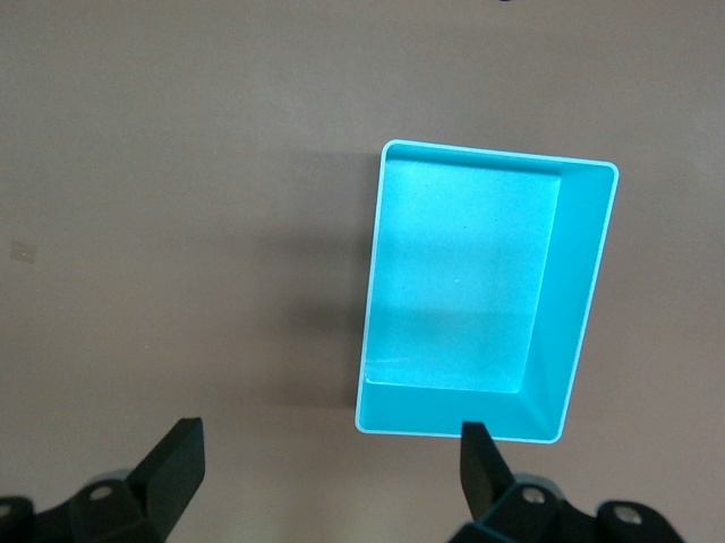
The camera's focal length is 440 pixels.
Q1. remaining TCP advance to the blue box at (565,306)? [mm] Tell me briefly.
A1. Around 341 millimetres forward.

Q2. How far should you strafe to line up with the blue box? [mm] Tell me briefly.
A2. For the blue box: 247 millimetres to the right.

